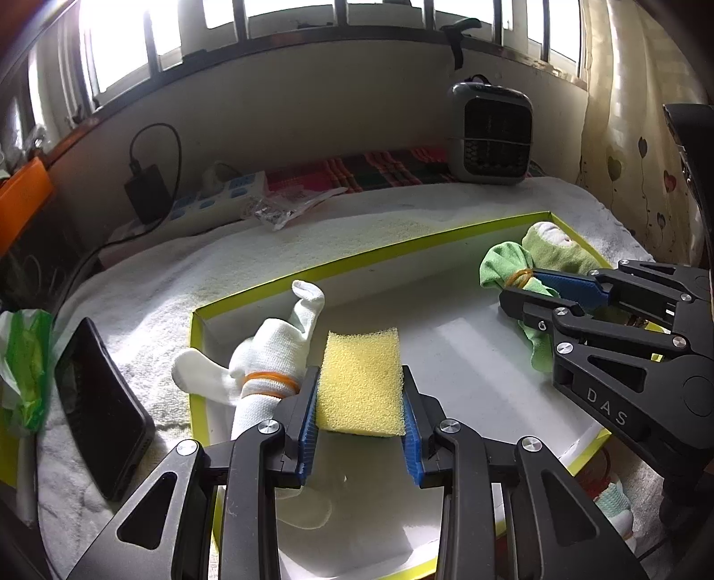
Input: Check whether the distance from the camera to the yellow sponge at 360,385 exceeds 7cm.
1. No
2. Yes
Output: 2.
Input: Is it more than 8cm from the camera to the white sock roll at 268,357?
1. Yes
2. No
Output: 1.
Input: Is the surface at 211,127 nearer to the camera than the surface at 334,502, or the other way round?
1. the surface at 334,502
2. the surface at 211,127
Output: 1.
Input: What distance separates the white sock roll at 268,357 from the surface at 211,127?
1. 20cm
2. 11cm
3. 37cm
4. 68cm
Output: 3.
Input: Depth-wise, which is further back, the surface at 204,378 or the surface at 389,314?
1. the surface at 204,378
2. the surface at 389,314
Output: 2.
